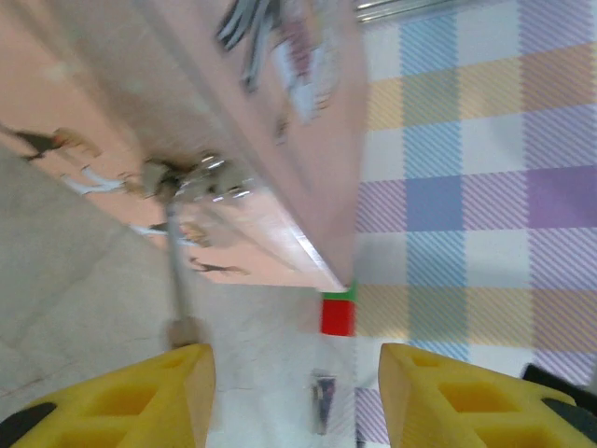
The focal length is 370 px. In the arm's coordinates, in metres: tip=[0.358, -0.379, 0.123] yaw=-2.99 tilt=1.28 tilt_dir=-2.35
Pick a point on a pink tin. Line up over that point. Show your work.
Pink tin: pixel (280, 112)
Where the gripper would land: (28, 343)
Gap right in the image ~ 0.017 m
Gap up in the image ~ 0.078 m
Image right, in the arm's axes = (cos(yaw), sin(yaw)) = (cos(-2.99), sin(-2.99)) = (-0.989, -0.151)
Image up, in the arm's axes = (-sin(yaw), cos(yaw)) = (0.151, -0.989)
Move = gap right * image right + gap up * image up = 0.017 * (-0.989, -0.151) + 0.078 * (0.151, -0.989) = (-0.005, -0.080) m
Goal = tip + move = (0.358, -0.379) + (-0.005, -0.080) = (0.353, -0.459) m
Distance to move = sqrt((-0.005)**2 + (-0.080)**2) = 0.080 m
Lined up before the move (within 0.02 m)? 0.080 >= 0.02, so no
